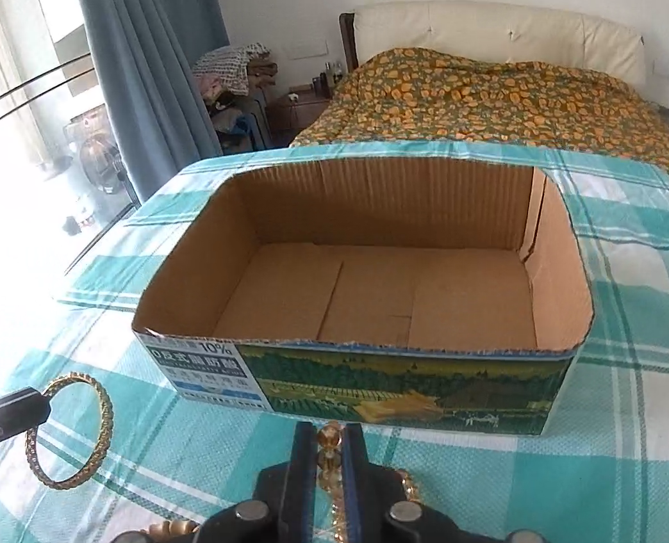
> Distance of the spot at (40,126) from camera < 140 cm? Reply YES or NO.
NO.
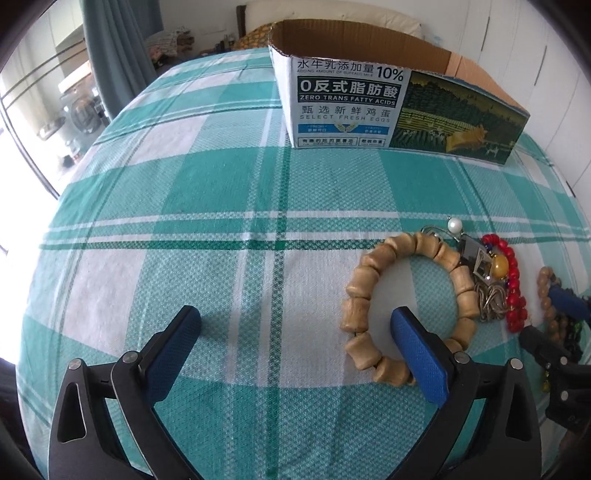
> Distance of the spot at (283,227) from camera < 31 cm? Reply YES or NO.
YES.
